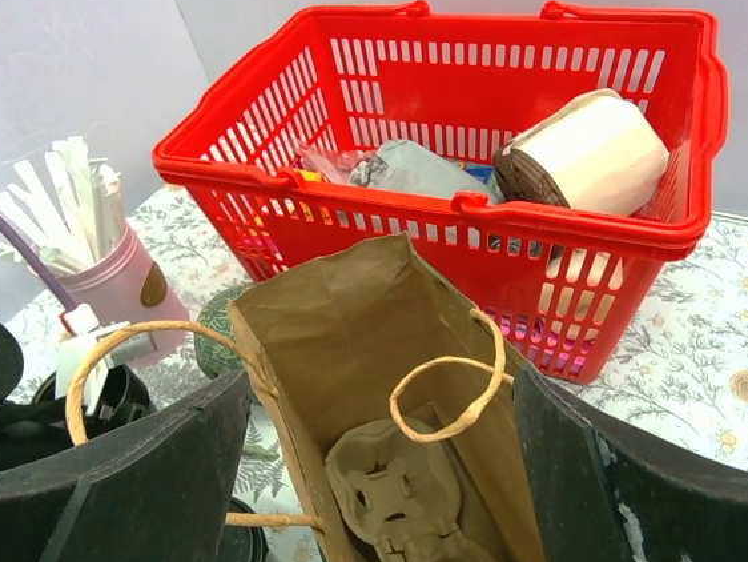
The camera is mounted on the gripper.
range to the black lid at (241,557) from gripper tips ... 11.2 inches
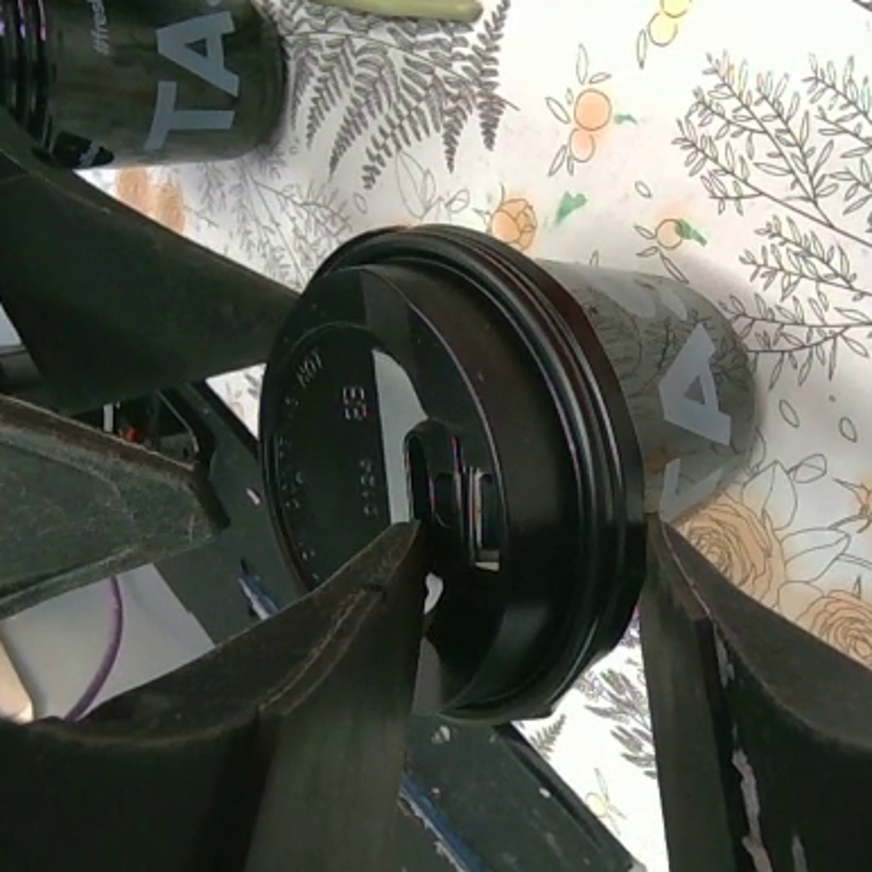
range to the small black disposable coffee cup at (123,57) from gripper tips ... 9.2 inches
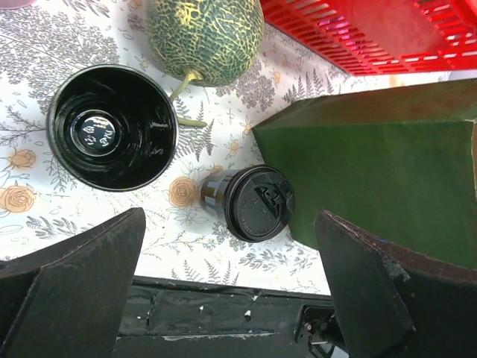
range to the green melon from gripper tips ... 7.0 inches
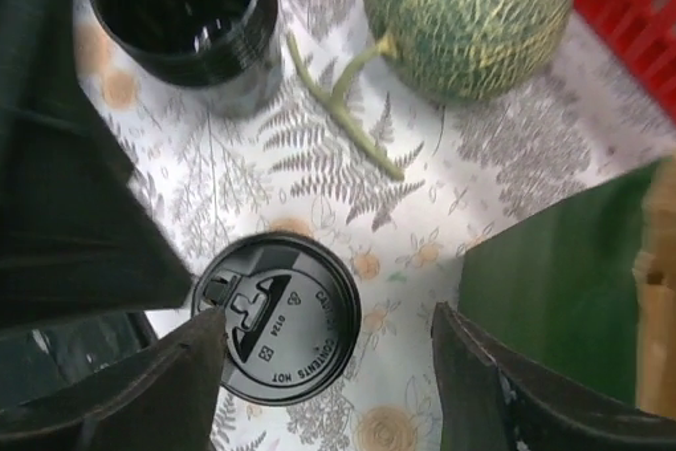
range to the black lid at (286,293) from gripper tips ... 4.5 inches
